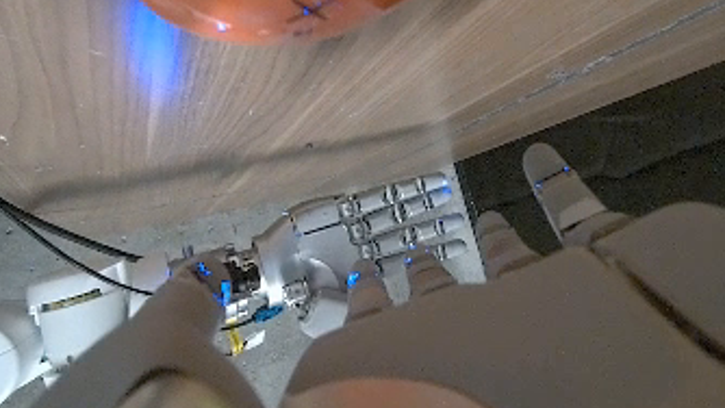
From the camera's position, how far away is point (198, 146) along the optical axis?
390 mm

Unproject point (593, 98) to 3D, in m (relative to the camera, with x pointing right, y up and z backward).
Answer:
(0.307, 0.129, -0.629)

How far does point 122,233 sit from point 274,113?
66.6 centimetres

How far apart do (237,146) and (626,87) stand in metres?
0.483

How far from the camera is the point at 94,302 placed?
0.433 meters

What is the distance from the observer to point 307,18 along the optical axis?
4.31 inches

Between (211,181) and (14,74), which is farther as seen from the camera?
(211,181)

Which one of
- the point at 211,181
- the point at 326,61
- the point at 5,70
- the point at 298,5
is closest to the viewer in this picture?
the point at 298,5

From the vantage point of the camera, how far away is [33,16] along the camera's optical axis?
16.1cm

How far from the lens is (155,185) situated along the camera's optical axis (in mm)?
524

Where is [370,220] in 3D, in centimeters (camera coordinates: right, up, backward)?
(0.9, -1.6, -55.8)

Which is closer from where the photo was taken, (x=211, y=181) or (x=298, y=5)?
(x=298, y=5)

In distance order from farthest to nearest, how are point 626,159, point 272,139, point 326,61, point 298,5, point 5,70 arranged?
point 626,159, point 272,139, point 326,61, point 5,70, point 298,5

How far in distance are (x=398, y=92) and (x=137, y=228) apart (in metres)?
0.689

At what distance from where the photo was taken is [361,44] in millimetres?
253

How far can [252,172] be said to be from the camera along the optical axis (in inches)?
23.16

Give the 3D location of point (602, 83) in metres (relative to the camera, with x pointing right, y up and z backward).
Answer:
(0.269, 0.125, -0.530)

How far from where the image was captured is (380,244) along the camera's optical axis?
1.824 ft

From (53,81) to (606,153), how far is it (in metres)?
0.730

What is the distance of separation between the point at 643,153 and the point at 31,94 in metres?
0.716

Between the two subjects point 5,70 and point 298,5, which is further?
point 5,70

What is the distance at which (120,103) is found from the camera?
0.257m

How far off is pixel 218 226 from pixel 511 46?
794 millimetres
